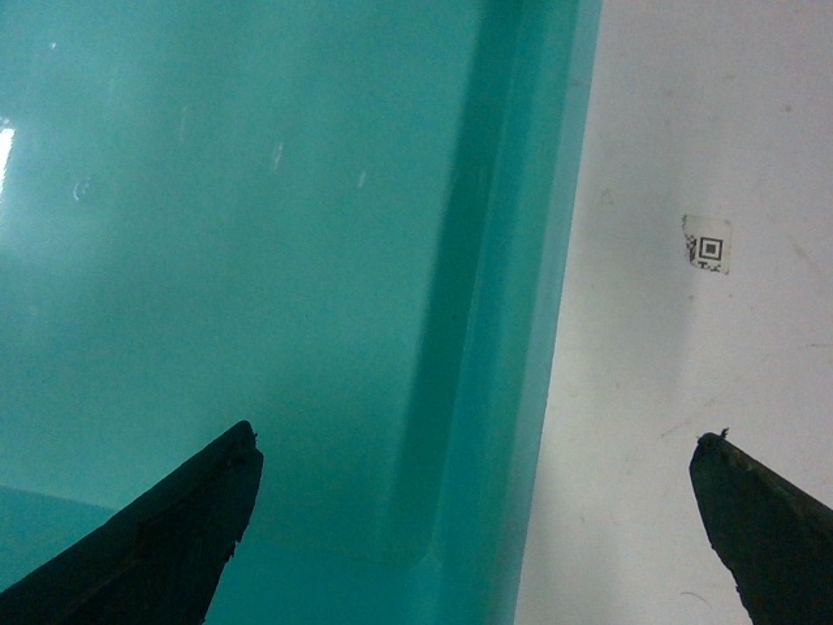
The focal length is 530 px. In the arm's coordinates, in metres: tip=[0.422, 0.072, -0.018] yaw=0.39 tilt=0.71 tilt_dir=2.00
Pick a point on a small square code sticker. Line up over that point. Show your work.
Small square code sticker: at (706, 246)
Where the gripper would land: (466, 429)
Gap right in the image ≈ 0.087 m
Gap up in the image ≈ 0.066 m
Image right, in the arm's axes = (cos(yaw), sin(yaw)) = (cos(0.39), sin(0.39)) = (0.925, 0.380)
Image up, in the arm's axes = (-sin(yaw), cos(yaw)) = (-0.380, 0.925)
Move = gap right · image right + gap up · image up = 0.087 · (0.925, 0.380) + 0.066 · (-0.380, 0.925) = (0.055, 0.094) m
New position = tip + move = (0.422, 0.072) + (0.055, 0.094) = (0.477, 0.166) m
Distance to move = √(0.055² + 0.094²) = 0.109 m
Lined up before moving (within 0.02 m)? 0.109 ≥ 0.02, so no
